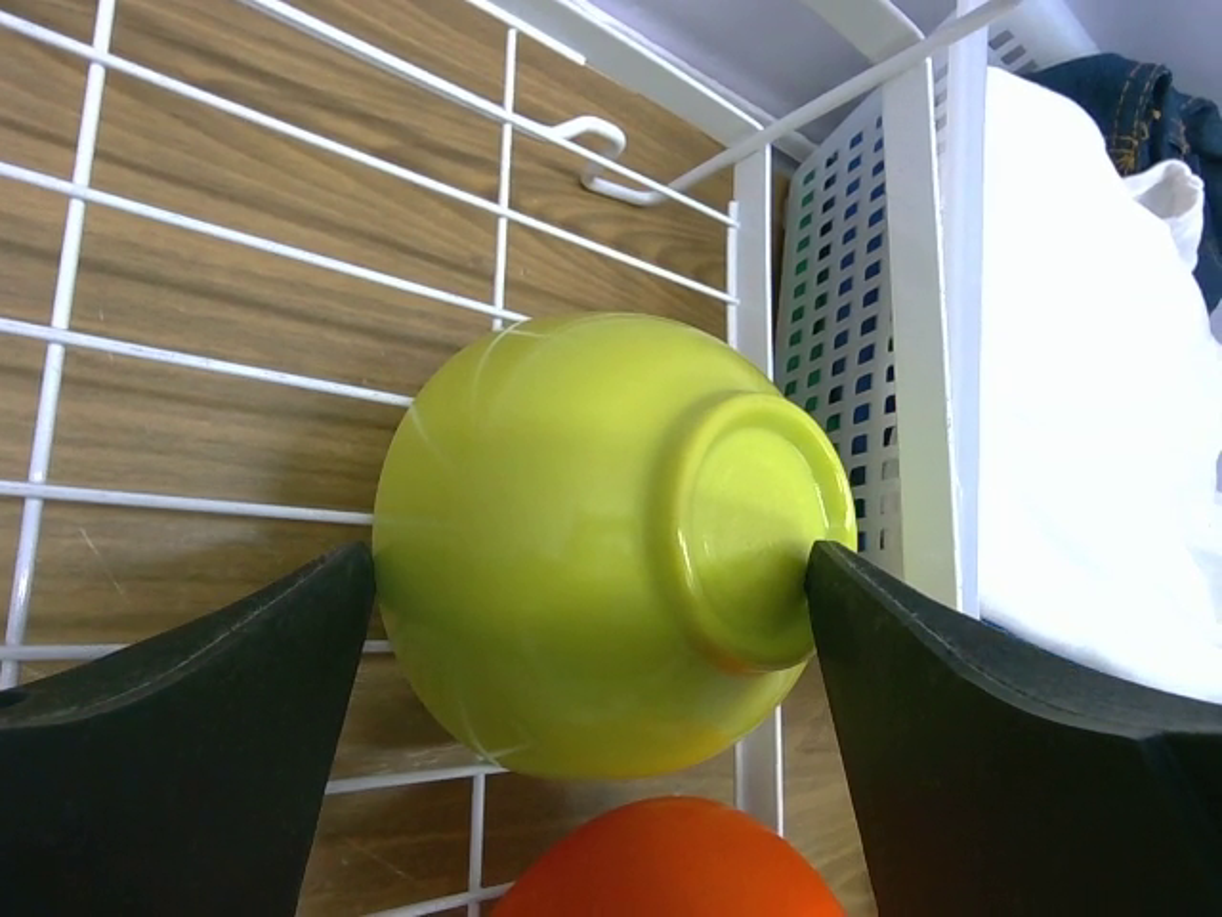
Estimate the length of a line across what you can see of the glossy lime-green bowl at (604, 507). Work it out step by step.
True size ~ 8.6 cm
Edges: (614, 316), (614, 776)
Size in pixels = 776 - 316 = 460 px
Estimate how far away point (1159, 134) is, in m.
0.280
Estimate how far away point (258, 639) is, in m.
0.102
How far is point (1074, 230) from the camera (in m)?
0.241
